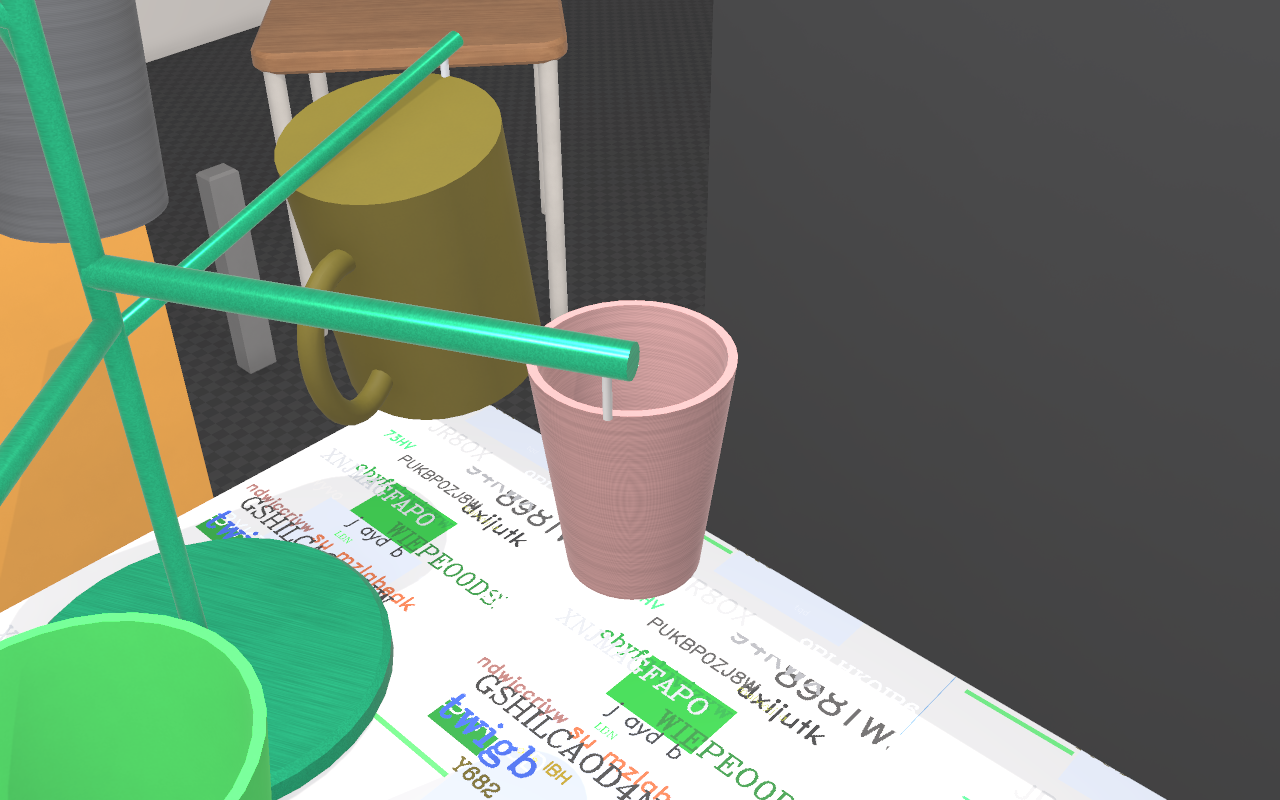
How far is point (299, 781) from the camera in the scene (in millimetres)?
473

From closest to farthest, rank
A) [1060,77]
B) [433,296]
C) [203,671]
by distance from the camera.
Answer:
1. [203,671]
2. [433,296]
3. [1060,77]

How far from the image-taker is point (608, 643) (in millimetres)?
537

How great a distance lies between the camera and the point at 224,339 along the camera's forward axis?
6.674 ft

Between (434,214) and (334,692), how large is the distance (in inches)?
7.36

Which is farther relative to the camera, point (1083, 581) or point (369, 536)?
point (1083, 581)

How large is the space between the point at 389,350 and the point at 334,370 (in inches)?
59.02

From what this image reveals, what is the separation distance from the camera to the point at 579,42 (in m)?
3.110

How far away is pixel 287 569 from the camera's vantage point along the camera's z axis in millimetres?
554

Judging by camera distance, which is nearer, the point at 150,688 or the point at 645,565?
the point at 150,688

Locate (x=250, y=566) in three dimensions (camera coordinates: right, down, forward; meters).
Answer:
(-0.167, 0.071, 0.556)

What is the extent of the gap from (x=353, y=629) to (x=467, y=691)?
5.3 centimetres

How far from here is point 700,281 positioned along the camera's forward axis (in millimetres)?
2175

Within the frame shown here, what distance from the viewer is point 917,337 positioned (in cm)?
76.8

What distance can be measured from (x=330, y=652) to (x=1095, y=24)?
1.467ft

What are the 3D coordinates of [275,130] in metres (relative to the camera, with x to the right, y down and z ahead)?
(-0.517, -0.382, 1.839)

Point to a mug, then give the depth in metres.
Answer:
[411, 243], 0.469 metres

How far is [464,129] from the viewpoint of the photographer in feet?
1.586
